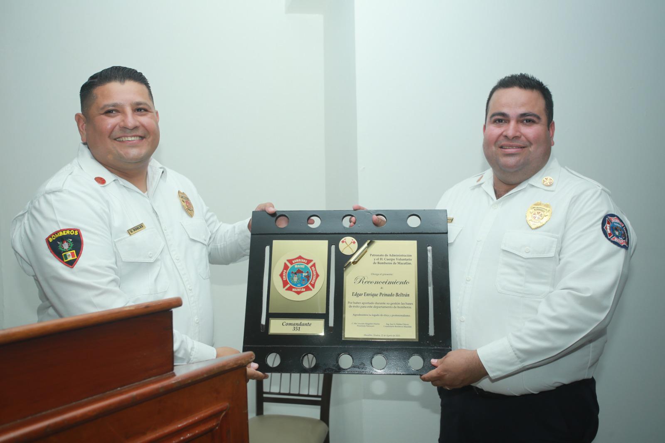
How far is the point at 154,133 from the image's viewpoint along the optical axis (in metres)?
1.56

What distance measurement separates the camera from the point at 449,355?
1.38m

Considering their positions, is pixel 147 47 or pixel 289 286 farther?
pixel 147 47

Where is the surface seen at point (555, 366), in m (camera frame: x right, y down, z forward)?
(0.74, 0.48, 1.44)

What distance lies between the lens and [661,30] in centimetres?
236

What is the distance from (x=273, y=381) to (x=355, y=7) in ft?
7.06

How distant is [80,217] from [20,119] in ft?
5.32

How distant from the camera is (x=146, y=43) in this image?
100.0 inches

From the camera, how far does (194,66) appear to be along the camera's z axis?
2.59 m

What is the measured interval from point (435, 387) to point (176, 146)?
6.59ft

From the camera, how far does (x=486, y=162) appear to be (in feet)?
7.59

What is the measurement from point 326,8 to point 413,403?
7.77 ft

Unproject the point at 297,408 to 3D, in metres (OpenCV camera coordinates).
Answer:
(-0.22, 1.18, 2.75)

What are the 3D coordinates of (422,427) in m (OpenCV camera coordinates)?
(0.47, 1.08, 2.29)

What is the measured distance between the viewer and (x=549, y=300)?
1387 millimetres

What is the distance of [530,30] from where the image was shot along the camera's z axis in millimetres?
2314

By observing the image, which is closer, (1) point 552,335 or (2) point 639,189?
(1) point 552,335

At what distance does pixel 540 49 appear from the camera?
2.32 m

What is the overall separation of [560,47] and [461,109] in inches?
25.1

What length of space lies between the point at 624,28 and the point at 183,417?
281cm

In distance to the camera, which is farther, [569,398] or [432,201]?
[432,201]
